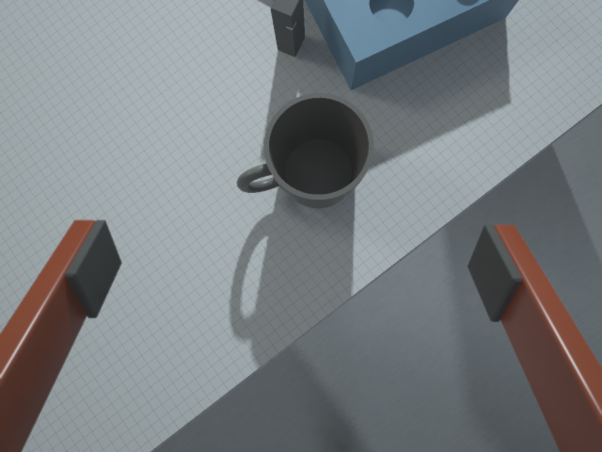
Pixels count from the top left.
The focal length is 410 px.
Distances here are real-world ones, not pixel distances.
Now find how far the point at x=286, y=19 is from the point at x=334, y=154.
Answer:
12 cm
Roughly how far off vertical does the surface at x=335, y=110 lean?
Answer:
3°
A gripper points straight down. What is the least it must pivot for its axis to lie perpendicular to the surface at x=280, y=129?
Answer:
87°
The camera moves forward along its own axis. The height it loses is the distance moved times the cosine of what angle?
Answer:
7°
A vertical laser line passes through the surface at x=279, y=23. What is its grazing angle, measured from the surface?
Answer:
0°
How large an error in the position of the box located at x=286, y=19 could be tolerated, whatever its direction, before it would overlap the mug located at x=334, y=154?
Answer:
8 cm
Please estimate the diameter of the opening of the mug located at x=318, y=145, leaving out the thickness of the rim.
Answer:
8 cm
